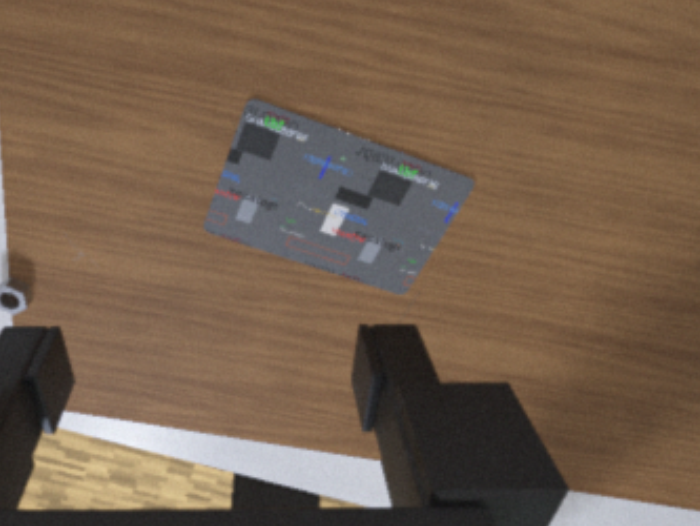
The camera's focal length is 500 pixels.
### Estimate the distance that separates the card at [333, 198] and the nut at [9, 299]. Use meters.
0.140 m

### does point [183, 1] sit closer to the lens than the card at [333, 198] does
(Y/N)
Y

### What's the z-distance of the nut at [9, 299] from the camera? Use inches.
7.2 in

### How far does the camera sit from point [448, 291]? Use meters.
0.213 m

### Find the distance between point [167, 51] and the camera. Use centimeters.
14.6 cm

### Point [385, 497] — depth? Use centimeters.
28.6 cm

